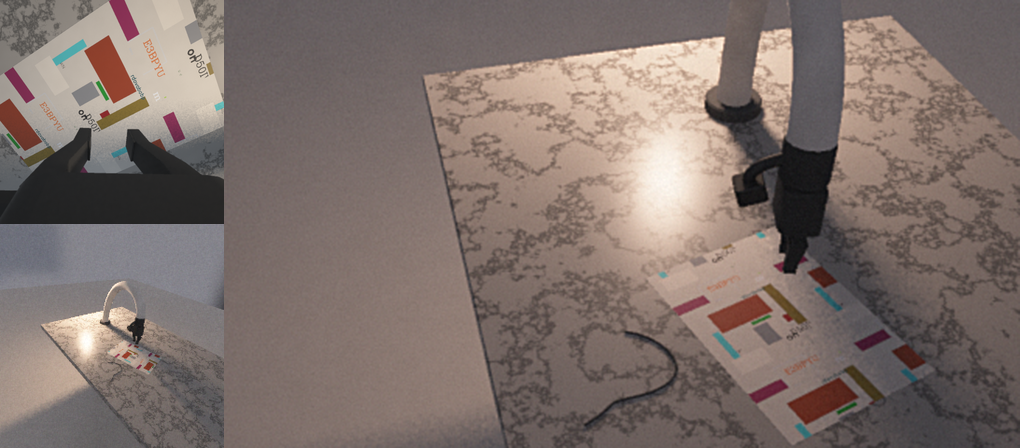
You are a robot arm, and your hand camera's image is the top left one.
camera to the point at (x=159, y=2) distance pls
Roughly 16.1 cm
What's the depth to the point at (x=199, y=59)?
Roughly 18.3 cm
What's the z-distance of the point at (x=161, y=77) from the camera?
Roughly 18.7 cm
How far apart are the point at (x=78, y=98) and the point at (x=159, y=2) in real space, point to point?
Roughly 14.4 cm
